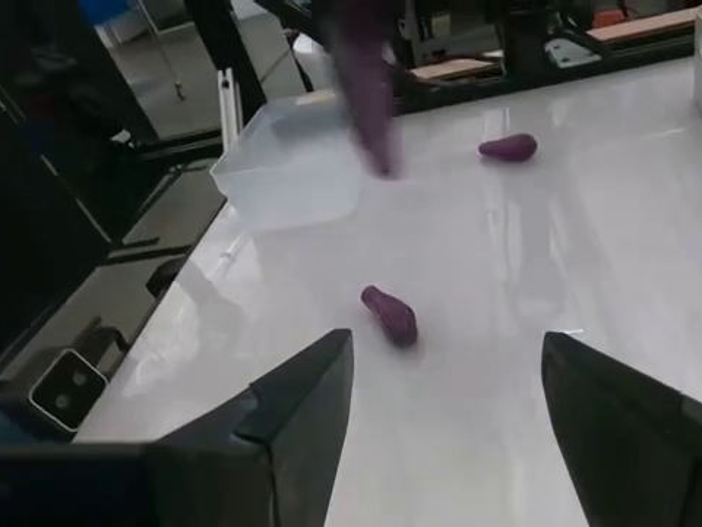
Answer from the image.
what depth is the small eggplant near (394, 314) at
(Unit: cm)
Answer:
30 cm.
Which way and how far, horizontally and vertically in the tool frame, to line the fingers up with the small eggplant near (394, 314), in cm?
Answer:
2 cm to the left / 8 cm down.
